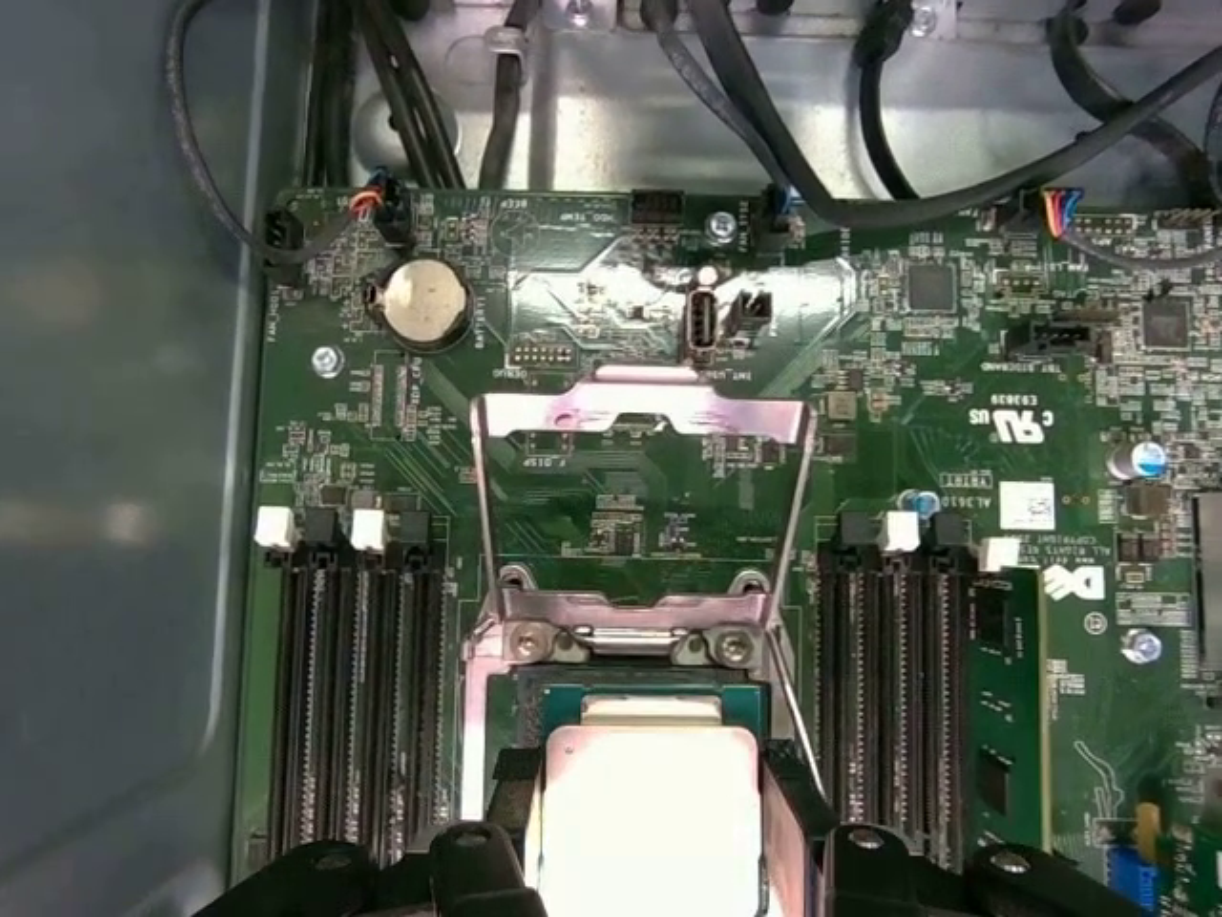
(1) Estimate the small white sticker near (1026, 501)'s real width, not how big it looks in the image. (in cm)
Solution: 1.3
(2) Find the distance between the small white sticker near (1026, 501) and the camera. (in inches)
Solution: 7.1
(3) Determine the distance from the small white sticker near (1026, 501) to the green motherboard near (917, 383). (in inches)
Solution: 1.5
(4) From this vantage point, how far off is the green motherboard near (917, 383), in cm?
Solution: 18.3
